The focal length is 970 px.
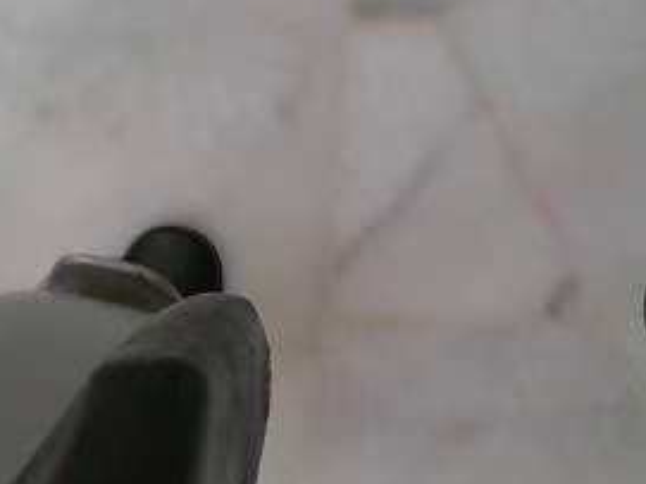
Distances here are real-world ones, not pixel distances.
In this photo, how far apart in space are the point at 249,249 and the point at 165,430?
56.6cm

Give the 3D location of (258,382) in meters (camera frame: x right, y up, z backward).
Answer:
(-0.007, -0.016, -0.107)

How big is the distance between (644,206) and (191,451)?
0.622 meters

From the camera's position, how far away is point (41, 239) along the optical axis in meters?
0.624

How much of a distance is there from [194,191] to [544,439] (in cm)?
29.2

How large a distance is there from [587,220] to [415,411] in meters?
0.172

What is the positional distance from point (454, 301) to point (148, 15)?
0.272m

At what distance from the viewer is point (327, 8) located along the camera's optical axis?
2.021 feet

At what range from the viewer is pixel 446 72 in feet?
2.052

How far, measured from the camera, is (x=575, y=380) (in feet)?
2.151

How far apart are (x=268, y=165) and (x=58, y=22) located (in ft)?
0.524

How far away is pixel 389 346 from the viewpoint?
0.645 meters

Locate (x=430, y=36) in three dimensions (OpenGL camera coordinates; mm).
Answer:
(69, 131, -622)

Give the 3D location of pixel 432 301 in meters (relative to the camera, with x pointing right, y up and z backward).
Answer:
(0.073, -0.041, -0.644)

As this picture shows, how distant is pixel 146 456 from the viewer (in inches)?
2.56

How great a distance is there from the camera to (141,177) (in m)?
0.623

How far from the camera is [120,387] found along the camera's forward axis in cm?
7.2

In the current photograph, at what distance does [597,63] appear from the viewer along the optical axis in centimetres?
63.1
